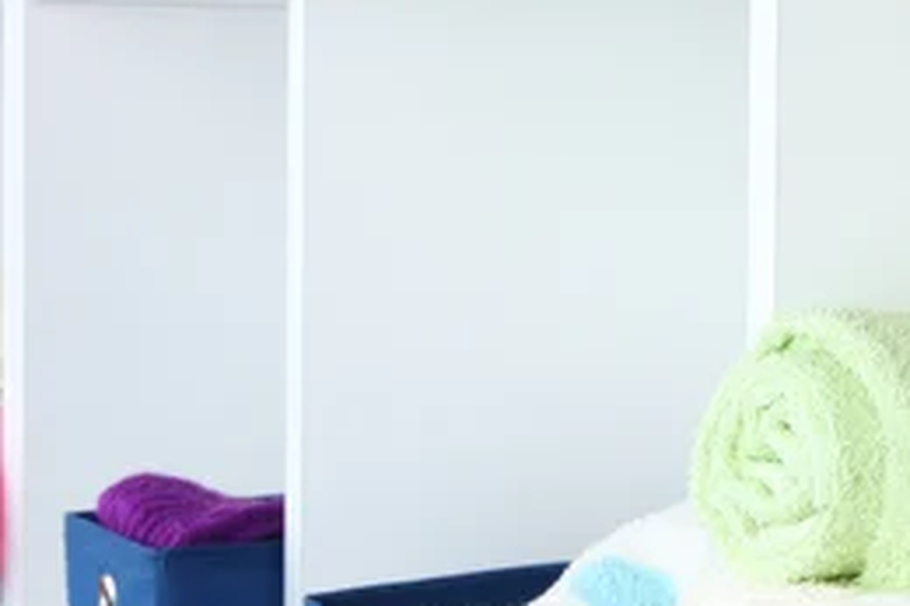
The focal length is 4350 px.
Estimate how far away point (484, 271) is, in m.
2.41
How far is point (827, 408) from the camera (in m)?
1.75
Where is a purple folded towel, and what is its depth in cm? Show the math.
Location: (187, 513)
Edges: (99, 506), (285, 523)
Apparent size = sqrt((285 - 99)**2 + (523 - 506)**2) = 187 px
Real size ~ 10.9 cm
Depth = focal length * real size / apparent size = 4350 * 10.9 / 187 = 253.6 cm
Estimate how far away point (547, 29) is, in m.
2.42
